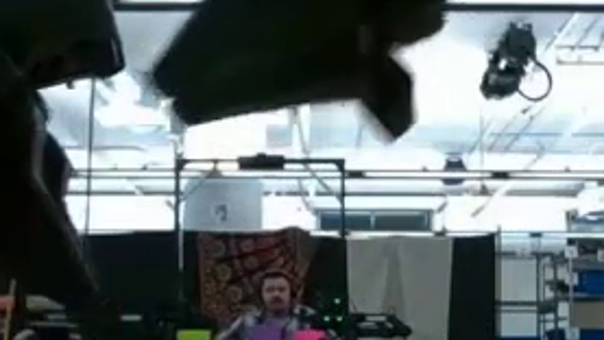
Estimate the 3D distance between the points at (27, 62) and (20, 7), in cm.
2.4
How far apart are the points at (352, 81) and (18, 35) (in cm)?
13.3
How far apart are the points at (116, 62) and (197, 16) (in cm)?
9.6
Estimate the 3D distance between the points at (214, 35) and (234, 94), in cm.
3.1
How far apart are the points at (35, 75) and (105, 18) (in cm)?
4.6
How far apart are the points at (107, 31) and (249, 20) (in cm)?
8.8
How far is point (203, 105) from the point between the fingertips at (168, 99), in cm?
1.4
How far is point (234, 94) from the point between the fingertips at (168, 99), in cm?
2.4
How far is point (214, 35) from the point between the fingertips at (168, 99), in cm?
3.1
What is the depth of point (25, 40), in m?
0.280
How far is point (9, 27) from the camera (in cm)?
27.9
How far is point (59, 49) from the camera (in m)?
0.294
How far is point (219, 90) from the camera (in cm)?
26.4
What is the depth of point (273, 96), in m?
0.262
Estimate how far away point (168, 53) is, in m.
0.240
